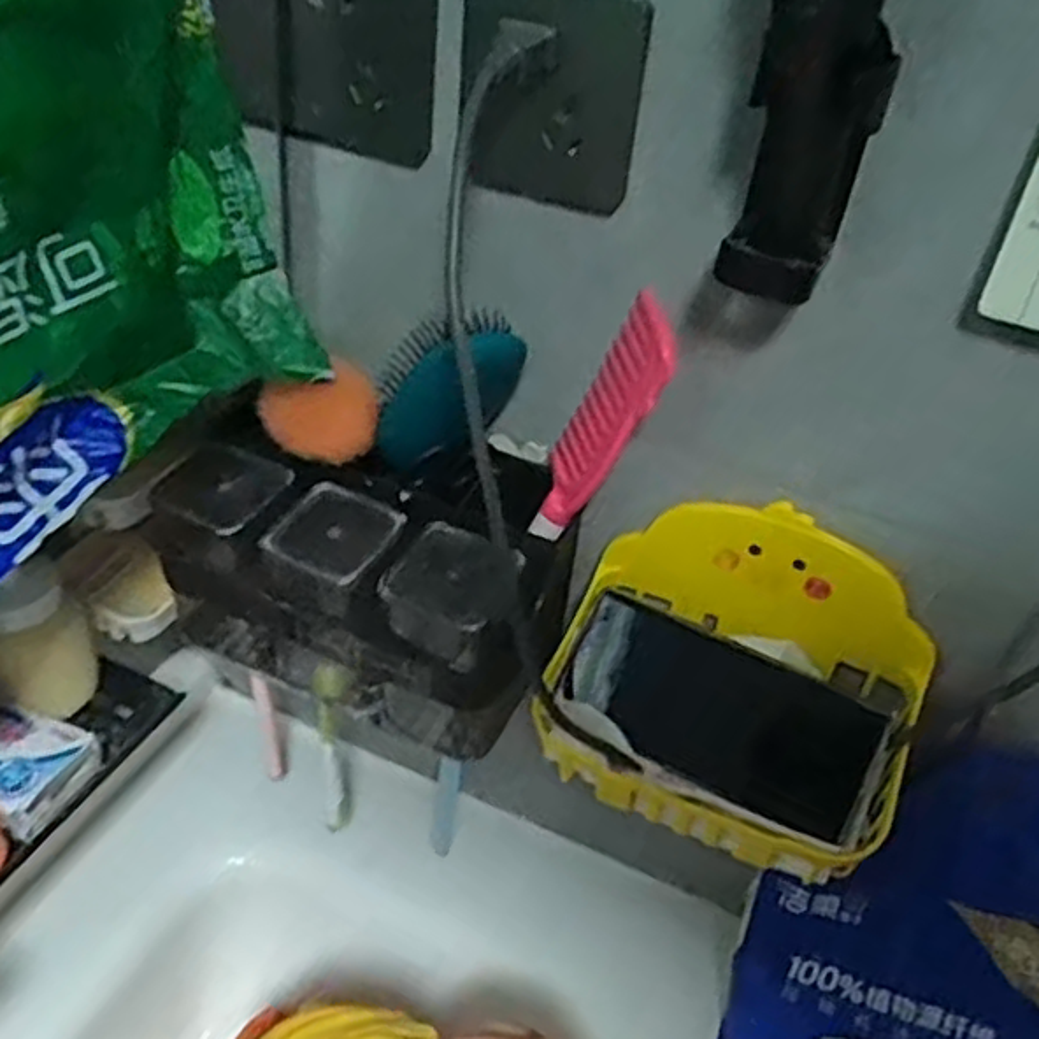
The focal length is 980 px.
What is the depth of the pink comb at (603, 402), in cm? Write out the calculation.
Edge pixels: (665, 313), (539, 538)
Physical size ≈ 13.3 cm
Apparent size = √((665 − 539)² + (538 − 313)²) = 258 px
Depth = focal length × physical size ÷ apparent size = 980 × 13.3 ÷ 258 = 50.5 cm
